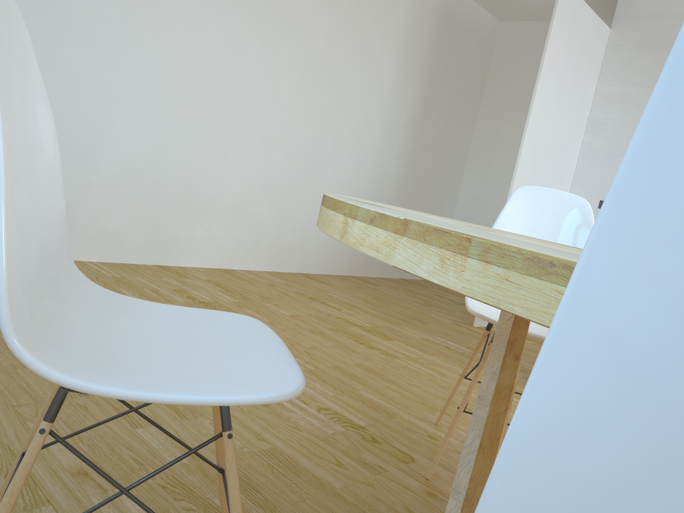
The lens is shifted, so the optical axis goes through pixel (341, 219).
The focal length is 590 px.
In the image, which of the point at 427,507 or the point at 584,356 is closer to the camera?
the point at 584,356

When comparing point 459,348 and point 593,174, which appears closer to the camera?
point 459,348

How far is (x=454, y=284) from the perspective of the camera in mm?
691

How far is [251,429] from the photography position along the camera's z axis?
1719 mm

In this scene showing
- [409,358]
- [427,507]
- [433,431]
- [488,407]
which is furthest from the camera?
[409,358]

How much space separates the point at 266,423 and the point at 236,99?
257cm

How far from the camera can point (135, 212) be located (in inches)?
139

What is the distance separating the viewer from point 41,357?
0.67m

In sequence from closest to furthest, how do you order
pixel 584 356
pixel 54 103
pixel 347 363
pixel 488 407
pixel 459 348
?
pixel 584 356, pixel 488 407, pixel 347 363, pixel 54 103, pixel 459 348

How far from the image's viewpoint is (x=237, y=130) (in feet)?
12.9

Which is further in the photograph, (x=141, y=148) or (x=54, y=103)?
(x=141, y=148)

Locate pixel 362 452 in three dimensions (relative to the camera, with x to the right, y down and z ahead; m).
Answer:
(0.06, 0.68, 1.73)

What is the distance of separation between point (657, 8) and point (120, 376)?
4.86m

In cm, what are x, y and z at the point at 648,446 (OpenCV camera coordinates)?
(9, 7, 17)

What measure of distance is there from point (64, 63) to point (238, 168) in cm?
128

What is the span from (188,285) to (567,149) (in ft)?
9.77

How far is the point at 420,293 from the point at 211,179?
82.1 inches

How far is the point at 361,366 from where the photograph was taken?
2.57 m

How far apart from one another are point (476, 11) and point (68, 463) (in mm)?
5334

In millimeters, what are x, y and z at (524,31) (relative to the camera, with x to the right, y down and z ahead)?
(1782, -1841, 5786)

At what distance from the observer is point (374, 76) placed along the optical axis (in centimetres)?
479

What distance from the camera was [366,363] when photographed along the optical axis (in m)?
2.63

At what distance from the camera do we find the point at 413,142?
5.34 metres
